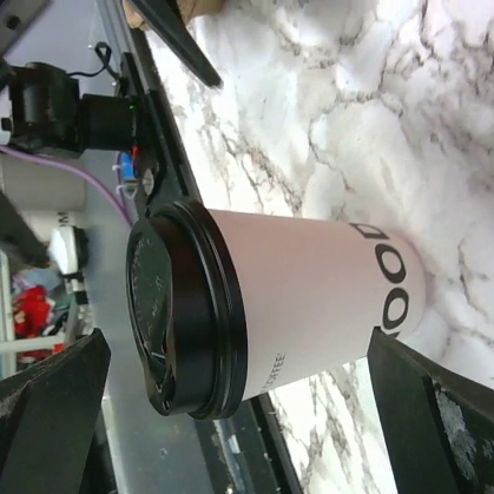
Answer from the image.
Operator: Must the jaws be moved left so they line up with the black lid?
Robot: Yes
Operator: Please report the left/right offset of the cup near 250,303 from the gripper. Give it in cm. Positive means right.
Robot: 0.4
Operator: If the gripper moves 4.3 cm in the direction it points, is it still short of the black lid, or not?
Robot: No
